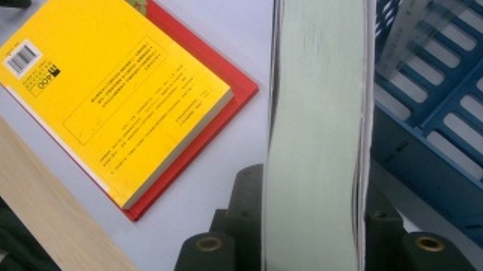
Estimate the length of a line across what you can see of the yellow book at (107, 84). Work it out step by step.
Actual span ≈ 14.5 cm
Edge pixels: (54, 139), (160, 30)
Span in pixels = sqrt((160 - 54)^2 + (139 - 30)^2) = 152 px
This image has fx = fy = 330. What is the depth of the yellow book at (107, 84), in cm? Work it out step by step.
Distance from the camera = focal length * actual span / span in pixels = 330 * 14.5 / 152 = 31.5 cm
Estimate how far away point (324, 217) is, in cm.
7.0
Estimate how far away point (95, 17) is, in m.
0.327
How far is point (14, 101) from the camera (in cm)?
35.1
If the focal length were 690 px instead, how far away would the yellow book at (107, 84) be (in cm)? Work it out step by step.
Distance from the camera = focal length * actual span / span in pixels = 690 * 14.5 / 152 = 65.8 cm
